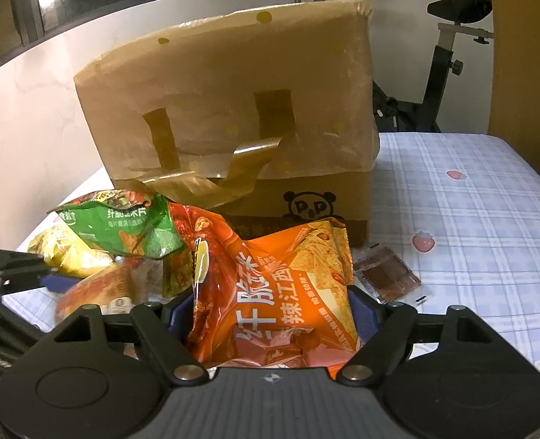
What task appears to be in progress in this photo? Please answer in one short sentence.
The gripper appears to be handling shiny packets beside a cardboard box.
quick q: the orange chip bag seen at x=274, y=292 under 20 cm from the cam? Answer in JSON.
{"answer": true}
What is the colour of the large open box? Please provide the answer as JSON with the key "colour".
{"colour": "brown"}
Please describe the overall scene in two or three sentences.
A dark gripper is positioned near a shiny orange and red packet in front of a large brown cardboard box. Other packets, including green and yellow ones, lie to the left, and a small dark packet lies to the right. The surface is covered with a pale checked cloth bearing small red motifs, and a black object stands in the background.
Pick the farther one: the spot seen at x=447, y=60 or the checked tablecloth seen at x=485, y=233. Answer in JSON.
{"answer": "spot seen at x=447, y=60"}
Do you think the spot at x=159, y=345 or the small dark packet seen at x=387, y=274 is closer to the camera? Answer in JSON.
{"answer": "spot at x=159, y=345"}
